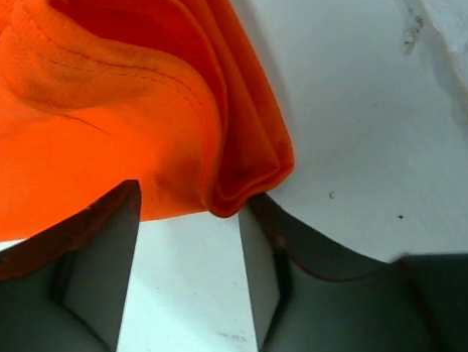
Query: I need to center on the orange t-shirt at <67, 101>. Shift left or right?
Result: The answer is left.
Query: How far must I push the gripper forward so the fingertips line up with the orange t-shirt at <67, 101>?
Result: About 0.4 inches, forward only.
